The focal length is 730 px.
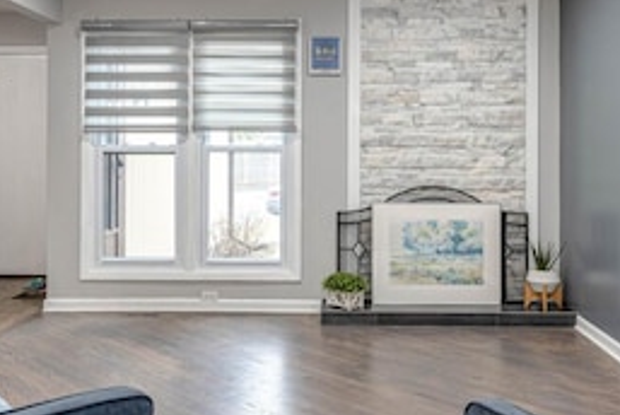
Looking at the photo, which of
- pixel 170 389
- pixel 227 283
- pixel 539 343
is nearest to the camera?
pixel 170 389

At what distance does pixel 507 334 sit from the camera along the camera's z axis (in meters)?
5.02

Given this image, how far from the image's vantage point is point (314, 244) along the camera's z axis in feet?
18.4

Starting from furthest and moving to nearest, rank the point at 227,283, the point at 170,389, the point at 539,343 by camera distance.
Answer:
the point at 227,283, the point at 539,343, the point at 170,389

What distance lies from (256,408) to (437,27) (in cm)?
326

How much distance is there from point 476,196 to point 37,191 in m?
4.17

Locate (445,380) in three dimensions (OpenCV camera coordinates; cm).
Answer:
(73, 92, 397)

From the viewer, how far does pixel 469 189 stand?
18.1ft

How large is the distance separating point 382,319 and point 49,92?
3062 millimetres

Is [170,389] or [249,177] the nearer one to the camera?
[170,389]

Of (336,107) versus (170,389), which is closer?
(170,389)

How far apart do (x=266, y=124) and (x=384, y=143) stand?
92cm

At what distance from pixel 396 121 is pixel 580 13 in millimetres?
1510

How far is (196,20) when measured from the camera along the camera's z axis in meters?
5.52

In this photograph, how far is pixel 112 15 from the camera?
219 inches

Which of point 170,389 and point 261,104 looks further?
point 261,104

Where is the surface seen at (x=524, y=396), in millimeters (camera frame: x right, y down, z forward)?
(1075, 935, 3685)

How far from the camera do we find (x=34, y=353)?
4501mm

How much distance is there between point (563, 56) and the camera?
17.5 feet

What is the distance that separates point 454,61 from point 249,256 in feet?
7.19

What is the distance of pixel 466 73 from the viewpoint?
17.9 feet

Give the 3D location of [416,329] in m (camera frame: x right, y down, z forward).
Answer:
(0.75, 0.84, 5.15)

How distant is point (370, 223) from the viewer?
18.0 ft
